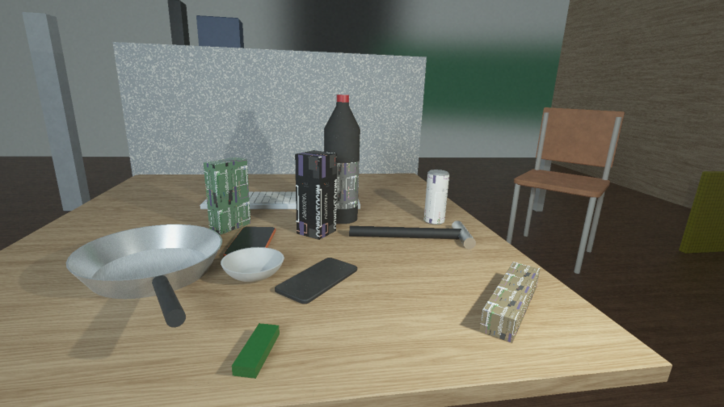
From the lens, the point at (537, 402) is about 119.8 cm away.
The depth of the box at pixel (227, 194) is 85.4 cm.
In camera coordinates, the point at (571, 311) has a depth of 60.3 cm.
